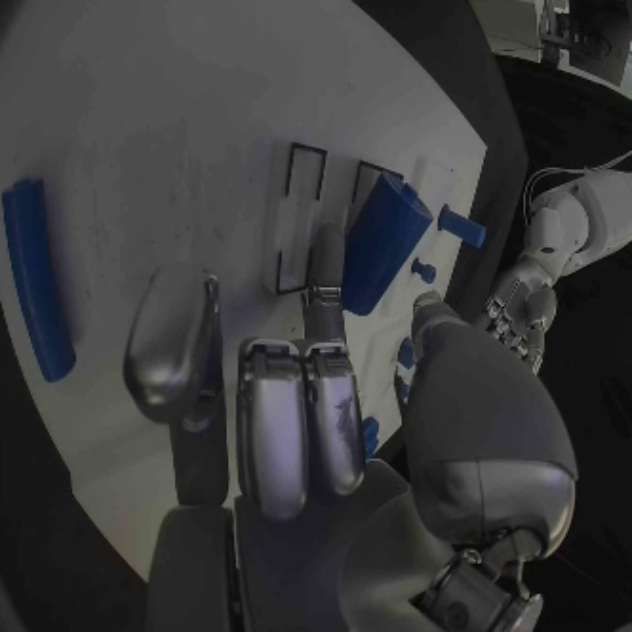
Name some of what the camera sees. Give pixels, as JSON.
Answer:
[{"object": "long blue bar", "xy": [37, 276]}]

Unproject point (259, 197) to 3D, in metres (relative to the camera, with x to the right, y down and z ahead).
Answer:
(-0.026, -0.042, 0.110)

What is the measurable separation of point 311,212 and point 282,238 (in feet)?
0.055

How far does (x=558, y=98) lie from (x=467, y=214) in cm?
119.2

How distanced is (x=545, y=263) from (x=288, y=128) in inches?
15.32

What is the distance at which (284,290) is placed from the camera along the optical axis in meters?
0.125

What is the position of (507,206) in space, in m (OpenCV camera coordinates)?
(0.386, -0.185, 0.409)

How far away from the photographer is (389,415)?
0.339 m

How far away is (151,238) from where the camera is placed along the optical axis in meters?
0.087

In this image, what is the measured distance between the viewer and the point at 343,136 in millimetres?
123

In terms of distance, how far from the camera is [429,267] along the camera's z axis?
0.645 feet

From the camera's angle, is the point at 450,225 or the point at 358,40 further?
the point at 450,225

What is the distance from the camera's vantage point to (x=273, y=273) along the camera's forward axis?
4.78 inches

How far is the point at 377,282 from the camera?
5.23 inches

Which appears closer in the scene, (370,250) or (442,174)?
(370,250)

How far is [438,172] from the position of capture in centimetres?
18.7

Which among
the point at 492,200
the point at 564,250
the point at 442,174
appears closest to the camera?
the point at 442,174

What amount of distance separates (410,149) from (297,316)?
0.396ft
